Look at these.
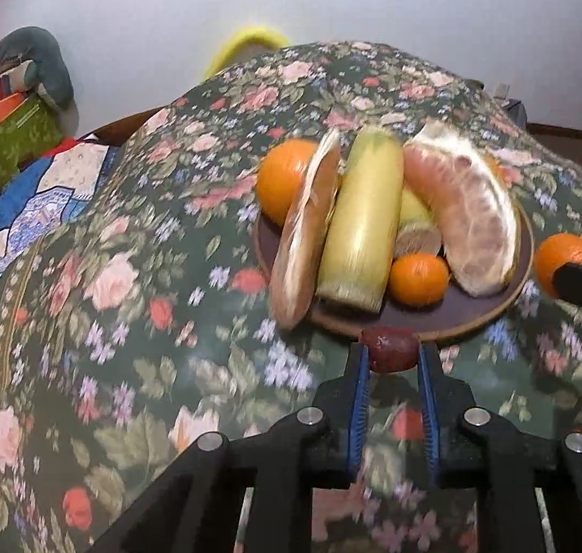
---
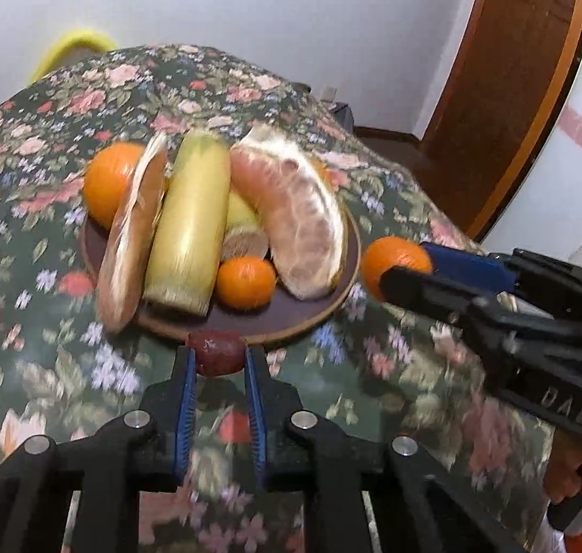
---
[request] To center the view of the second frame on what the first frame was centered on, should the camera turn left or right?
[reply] Left.
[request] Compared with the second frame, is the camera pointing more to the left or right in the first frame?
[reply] Left.
